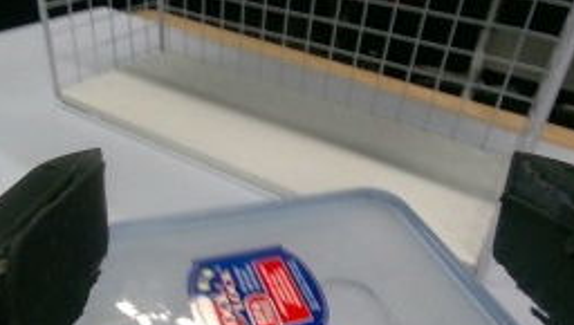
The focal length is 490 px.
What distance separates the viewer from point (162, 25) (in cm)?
57.7

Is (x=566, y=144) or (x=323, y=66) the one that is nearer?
(x=566, y=144)

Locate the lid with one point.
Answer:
(281,323)

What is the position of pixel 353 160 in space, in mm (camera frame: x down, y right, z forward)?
(-2, 53, 401)

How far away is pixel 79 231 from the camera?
79 mm

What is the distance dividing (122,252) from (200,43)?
0.432 metres

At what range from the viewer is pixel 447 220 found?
34.5cm

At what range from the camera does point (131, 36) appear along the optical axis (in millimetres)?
620

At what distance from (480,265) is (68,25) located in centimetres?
59.3

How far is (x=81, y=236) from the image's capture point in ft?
0.260

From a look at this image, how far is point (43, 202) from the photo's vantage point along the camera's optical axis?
71 millimetres

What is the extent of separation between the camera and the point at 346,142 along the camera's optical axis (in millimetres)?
424

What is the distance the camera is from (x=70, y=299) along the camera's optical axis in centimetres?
7.7

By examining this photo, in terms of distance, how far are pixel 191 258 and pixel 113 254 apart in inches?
1.40

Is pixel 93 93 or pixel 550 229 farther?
pixel 93 93

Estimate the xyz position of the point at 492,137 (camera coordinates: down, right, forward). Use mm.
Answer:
(-23, 191, 470)

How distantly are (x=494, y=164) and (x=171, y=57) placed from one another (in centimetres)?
35.6

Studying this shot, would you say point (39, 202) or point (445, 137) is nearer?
point (39, 202)
